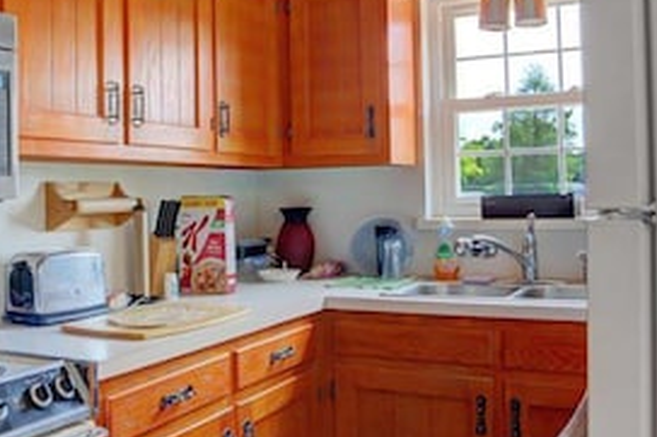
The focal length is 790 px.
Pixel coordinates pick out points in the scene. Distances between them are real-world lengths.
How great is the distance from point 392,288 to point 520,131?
2.76ft

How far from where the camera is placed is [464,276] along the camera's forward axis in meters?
3.05

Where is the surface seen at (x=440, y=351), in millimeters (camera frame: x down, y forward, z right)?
(417, 2510, 351)

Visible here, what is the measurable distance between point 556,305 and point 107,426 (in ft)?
4.43

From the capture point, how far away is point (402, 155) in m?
3.09

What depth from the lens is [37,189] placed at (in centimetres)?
235

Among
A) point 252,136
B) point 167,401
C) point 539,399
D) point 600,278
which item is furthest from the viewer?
point 252,136

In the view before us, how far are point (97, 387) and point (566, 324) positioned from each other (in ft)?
4.47

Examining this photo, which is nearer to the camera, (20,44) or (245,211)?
(20,44)

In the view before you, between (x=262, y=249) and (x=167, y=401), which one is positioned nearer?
(x=167, y=401)

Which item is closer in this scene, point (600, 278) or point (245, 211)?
point (600, 278)

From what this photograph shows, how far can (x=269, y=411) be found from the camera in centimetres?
233

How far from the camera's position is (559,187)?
3074 mm

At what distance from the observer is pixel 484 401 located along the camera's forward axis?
8.04 feet

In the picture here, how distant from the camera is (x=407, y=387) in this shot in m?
2.56

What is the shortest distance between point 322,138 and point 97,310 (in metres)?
1.19

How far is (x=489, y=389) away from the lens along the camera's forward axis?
8.02ft

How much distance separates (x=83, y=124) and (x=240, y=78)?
33.6 inches

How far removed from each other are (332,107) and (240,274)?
2.52 feet

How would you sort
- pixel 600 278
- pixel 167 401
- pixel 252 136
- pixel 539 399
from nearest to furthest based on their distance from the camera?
1. pixel 600 278
2. pixel 167 401
3. pixel 539 399
4. pixel 252 136

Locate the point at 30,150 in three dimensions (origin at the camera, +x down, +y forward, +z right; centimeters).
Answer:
(-17, 197, -76)

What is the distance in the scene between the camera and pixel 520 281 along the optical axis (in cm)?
297

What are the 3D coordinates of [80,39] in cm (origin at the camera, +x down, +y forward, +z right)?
(-49, 212, -67)
